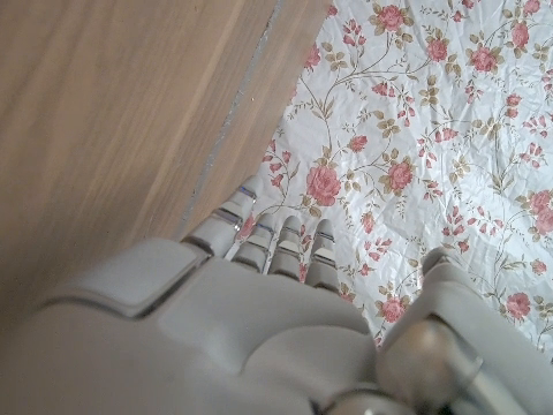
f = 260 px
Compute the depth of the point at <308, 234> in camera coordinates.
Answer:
570 millimetres
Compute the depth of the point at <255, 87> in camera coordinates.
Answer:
347 millimetres
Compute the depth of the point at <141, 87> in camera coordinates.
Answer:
170 millimetres
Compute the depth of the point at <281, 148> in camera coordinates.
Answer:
575 millimetres
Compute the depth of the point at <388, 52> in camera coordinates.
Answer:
573 millimetres
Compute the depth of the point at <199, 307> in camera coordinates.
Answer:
63 millimetres
